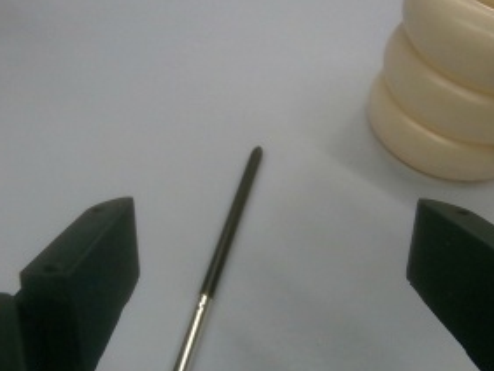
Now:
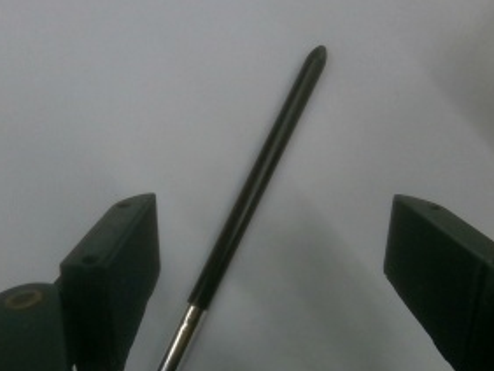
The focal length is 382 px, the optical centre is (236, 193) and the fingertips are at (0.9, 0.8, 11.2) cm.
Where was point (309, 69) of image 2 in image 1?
[253, 157]
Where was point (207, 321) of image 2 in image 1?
[214, 308]
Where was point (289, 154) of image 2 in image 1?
[251, 204]
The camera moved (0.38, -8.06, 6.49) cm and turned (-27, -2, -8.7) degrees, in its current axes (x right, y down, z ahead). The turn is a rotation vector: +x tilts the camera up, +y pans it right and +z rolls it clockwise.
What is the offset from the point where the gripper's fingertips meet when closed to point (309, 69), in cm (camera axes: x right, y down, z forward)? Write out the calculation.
Same point in image 1: (253, 157)
Lens distortion: small
Corrected for the turn = (253, 157) rotated by (27, 2, 8.7) degrees = (293, -44)
Shift in y = -44 - 69 = -113 px
Pixels from centre = -44 - 193 = -237 px
Depth = (focal length · move down - pixels from centre · move ahead) / shift = (382 · (-8.06) - (-237) · 6.49) / (-113) = (-3078.92 - (-1538.13)) / (-113) = -1540.79 / (-113) = 13.6 cm
Right of the camera = (x - centre x) · depth / focal length = (309 - 236) · 13.6 / 382 = 2.6 cm
Down from the camera = (y - centre y) · depth / focal length = (69 - 193) · 13.6 / 382 = -4.4 cm
Offset = (right, down, depth) - fingertips = (2.6, -4.4, 13.6) - (0.9, 0.8, 11.2) = (1.7, -5.2, 2.4) cm
If I closed now, would that point be between the fingertips? no
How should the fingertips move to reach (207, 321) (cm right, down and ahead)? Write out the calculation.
Same point in image 1: (214, 308)
Lens distortion: small
Corrected for the turn = (214, 308) rotated by (27, 2, 8.7) degrees = (225, 121)
Shift in y = 121 - 321 = -200 px
Pixels from centre = 121 - 193 = -72 px
Depth = (focal length · move down - pixels from centre · move ahead) / shift = (382 · (-8.06) - (-72) · 6.49) / (-200) = (-3078.92 - (-467.28)) / (-200) = -2611.64 / (-200) = 13.1 cm
Right of the camera = (x - centre x) · depth / focal length = (207 - 236) · 13.1 / 382 = -1.0 cm
Down from the camera = (y - centre y) · depth / focal length = (321 - 193) · 13.1 / 382 = 4.4 cm
Offset = (right, down, depth) - fingertips = (-1.0, 4.4, 13.1) - (0.9, 0.8, 11.2) = (-1.9, 3.6, 1.9) cm
If I closed now, would that point be between the fingertips? no
